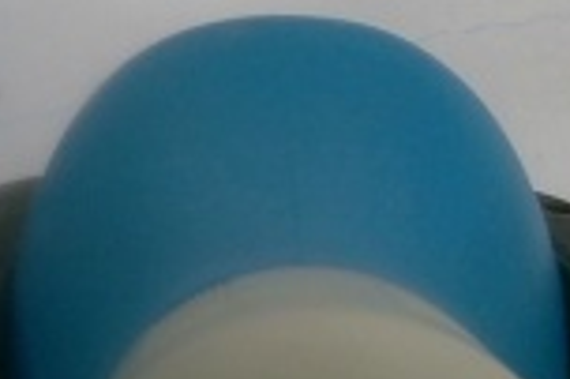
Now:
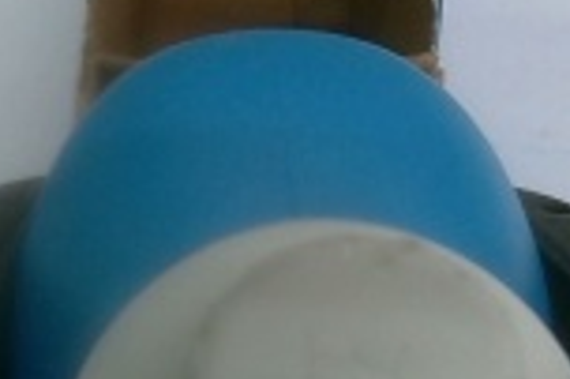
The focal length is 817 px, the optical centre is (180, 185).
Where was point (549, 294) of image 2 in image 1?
on the gripper
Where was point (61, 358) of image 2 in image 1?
on the gripper
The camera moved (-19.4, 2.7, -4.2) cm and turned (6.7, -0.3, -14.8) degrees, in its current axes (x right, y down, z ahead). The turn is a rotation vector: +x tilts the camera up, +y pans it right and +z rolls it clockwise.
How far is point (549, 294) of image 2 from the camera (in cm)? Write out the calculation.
In image 1: it moves with the camera, so can't triangulate
Depth ~ 8.7 cm
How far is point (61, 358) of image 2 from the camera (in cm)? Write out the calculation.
In image 1: it moves with the camera, so can't triangulate
Depth ~ 7.8 cm
